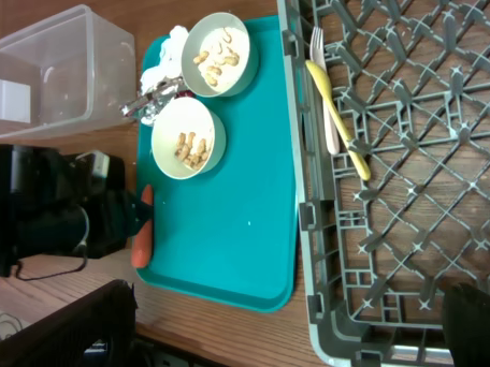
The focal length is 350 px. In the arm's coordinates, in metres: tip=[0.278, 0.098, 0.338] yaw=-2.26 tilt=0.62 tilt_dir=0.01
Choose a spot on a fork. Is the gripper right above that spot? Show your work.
Fork: at (318, 34)
Where the gripper would land: (411, 211)
Error right in the picture: about -0.105 m
Error up in the picture: about 0.217 m
Picture right, in the arm's axes = (cos(yaw), sin(yaw)) = (cos(-2.26), sin(-2.26)) = (-0.636, -0.772)
Picture up, in the arm's axes = (-sin(yaw), cos(yaw)) = (0.772, -0.636)
Move = error right * picture right + error up * picture up = -0.105 * (-0.636, -0.772) + 0.217 * (0.772, -0.636) = (0.234, -0.057) m
Target = tip + move = (0.278, 0.098) + (0.234, -0.057) = (0.512, 0.041) m
Length of the move = sqrt(0.234^2 + (-0.057)^2) = 0.241 m
Lined up (within 0.02 m)? 0.241 >= 0.02, so no
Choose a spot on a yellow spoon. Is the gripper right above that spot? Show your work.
Yellow spoon: at (320, 78)
Where the gripper would land: (411, 211)
Error right in the picture: about -0.093 m
Error up in the picture: about 0.152 m
Picture right, in the arm's axes = (cos(yaw), sin(yaw)) = (cos(-2.26), sin(-2.26)) = (-0.636, -0.772)
Picture up, in the arm's axes = (-sin(yaw), cos(yaw)) = (0.772, -0.636)
Move = error right * picture right + error up * picture up = -0.093 * (-0.636, -0.772) + 0.152 * (0.772, -0.636) = (0.176, -0.025) m
Target = tip + move = (0.278, 0.098) + (0.176, -0.025) = (0.454, 0.073) m
Length of the move = sqrt(0.176^2 + (-0.025)^2) = 0.178 m
Lined up (within 0.02 m)? 0.178 >= 0.02, so no
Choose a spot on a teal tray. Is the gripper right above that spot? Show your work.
Teal tray: at (222, 260)
Where the gripper would land: (411, 211)
Error right in the picture: about -0.269 m
Error up in the picture: about -0.084 m
Picture right, in the arm's axes = (cos(yaw), sin(yaw)) = (cos(-2.26), sin(-2.26)) = (-0.636, -0.772)
Picture up, in the arm's axes = (-sin(yaw), cos(yaw)) = (0.772, -0.636)
Move = error right * picture right + error up * picture up = -0.269 * (-0.636, -0.772) + (-0.084) * (0.772, -0.636) = (0.106, 0.261) m
Target = tip + move = (0.278, 0.098) + (0.106, 0.261) = (0.384, 0.359) m
Length of the move = sqrt(0.106^2 + 0.261^2) = 0.282 m
Lined up (within 0.02 m)? 0.282 >= 0.02, so no
